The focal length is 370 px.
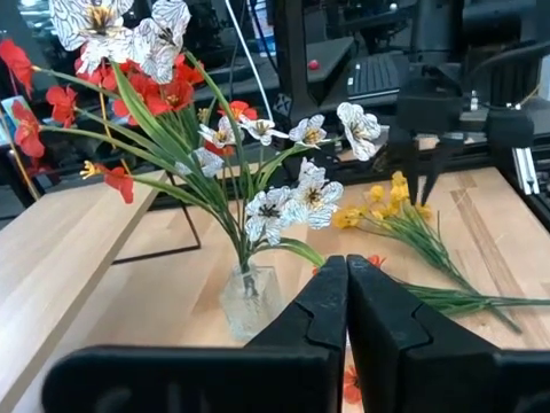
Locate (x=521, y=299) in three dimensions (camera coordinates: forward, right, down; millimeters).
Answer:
(377, 265, 100)

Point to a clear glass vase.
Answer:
[249, 291]

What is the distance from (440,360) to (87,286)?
35.6 cm

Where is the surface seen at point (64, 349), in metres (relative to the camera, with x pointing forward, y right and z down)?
(0.488, -0.267, 0.182)

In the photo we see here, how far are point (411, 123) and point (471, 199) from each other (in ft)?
0.99

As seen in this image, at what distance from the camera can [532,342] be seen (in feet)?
1.09

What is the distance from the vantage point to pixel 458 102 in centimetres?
31.4

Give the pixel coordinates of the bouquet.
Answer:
[179,115]

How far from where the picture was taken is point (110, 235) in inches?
16.18

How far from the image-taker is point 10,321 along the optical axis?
0.31 meters

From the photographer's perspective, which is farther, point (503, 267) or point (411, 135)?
point (503, 267)

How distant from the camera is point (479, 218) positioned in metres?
0.52

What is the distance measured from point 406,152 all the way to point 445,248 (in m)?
0.18

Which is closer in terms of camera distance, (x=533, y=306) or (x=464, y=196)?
(x=533, y=306)

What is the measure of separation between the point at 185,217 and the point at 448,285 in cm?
49.7

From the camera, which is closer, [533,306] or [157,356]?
[157,356]

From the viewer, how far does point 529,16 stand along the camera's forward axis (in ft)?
0.89

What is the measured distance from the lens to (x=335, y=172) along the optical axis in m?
0.71

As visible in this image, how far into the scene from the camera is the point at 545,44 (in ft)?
0.91
